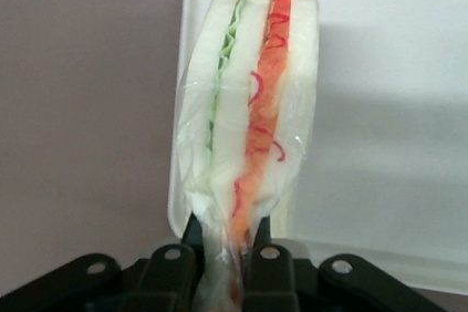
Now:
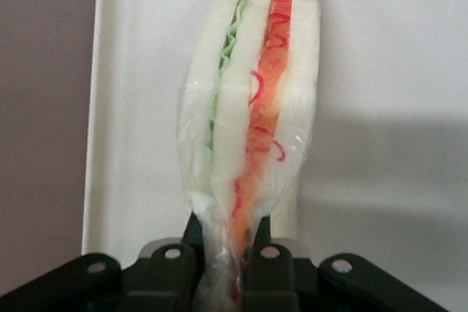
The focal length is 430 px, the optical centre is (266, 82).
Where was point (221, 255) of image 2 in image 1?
moved
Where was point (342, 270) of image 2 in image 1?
on the gripper
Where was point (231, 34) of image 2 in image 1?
moved
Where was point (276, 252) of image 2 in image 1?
on the gripper
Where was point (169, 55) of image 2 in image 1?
hidden
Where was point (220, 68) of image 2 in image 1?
moved
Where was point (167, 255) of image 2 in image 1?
on the gripper
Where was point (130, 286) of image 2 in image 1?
on the gripper
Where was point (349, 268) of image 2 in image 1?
on the gripper
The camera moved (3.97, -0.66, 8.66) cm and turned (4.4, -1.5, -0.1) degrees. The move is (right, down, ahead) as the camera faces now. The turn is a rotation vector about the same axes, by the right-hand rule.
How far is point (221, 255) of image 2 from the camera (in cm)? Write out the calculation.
Match in image 1: it moved, so can't triangulate
Depth by eye ≈ 12.7 cm
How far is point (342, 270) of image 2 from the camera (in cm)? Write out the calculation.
Match in image 1: it moves with the camera, so can't triangulate
Depth by eye ≈ 10.7 cm
